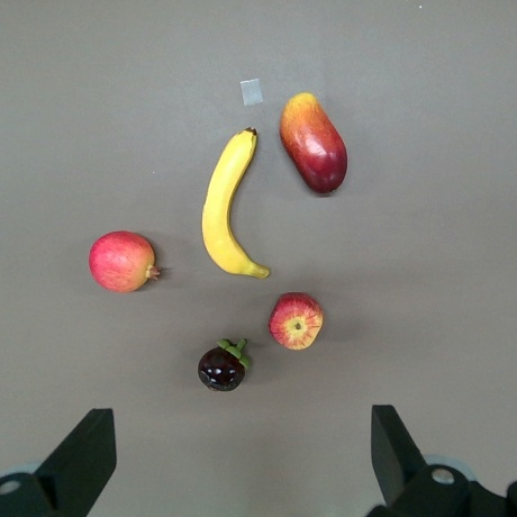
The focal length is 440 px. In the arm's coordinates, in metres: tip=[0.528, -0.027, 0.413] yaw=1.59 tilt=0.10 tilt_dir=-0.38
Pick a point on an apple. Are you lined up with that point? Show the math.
Apple: pixel (296, 320)
Spot straight below the gripper: (277, 243)
Offset right in the picture ≈ 0.022 m
Offset up in the picture ≈ -0.086 m
Picture right, in the arm's axes = (cos(yaw), sin(yaw)) = (cos(1.59), sin(1.59)) = (-0.019, 1.000)
Picture up, in the arm's axes = (-sin(yaw), cos(yaw)) = (-1.000, -0.019)
Move = offset right · picture right + offset up · picture up = 0.022 · (-0.019, 1.000) + (-0.086) · (-1.000, -0.019) = (0.086, 0.024) m
Target = tip + move = (0.528, -0.027) + (0.086, 0.024) = (0.614, -0.003) m
Distance to move = √(0.086² + 0.024²) = 0.089 m
Lined up (within 0.02 m)? 0.089 ≥ 0.02, so no
